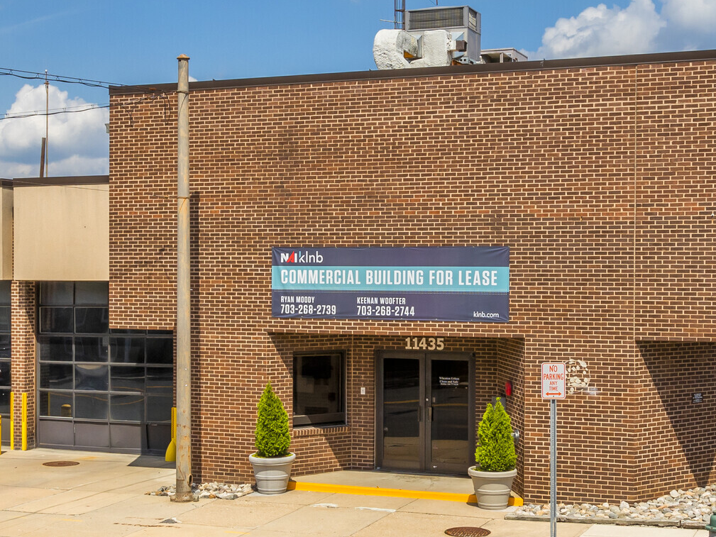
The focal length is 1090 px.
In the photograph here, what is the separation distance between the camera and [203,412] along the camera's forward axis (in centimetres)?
1903

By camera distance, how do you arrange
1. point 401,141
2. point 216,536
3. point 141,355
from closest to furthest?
point 216,536 < point 401,141 < point 141,355

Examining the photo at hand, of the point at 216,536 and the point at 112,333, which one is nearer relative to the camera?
the point at 216,536

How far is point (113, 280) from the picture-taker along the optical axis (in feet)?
64.0

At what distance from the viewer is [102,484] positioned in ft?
63.8

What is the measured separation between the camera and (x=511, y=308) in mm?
17169

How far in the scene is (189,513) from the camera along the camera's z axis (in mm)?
16636

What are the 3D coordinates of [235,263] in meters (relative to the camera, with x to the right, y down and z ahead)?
(-2.10, -0.09, 18.70)

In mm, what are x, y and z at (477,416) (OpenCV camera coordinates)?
(2075, 2586, 19322)

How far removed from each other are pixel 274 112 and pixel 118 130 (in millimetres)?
3055

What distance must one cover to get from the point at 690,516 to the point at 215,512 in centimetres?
698

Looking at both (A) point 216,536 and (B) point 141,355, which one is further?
(B) point 141,355

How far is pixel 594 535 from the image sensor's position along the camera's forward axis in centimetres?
1491

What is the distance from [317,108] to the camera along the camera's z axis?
1814 cm

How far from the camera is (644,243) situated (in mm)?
16483

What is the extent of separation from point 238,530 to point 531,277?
19.3 feet

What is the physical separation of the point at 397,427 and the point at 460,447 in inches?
46.3

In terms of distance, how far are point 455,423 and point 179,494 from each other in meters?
5.15

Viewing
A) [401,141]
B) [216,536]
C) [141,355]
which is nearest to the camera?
[216,536]

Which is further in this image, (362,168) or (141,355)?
(141,355)

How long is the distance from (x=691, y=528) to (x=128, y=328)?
11.1m

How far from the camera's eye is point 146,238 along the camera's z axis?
19.3m

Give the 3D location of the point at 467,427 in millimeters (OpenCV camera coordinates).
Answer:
(1934, 2814, 19516)
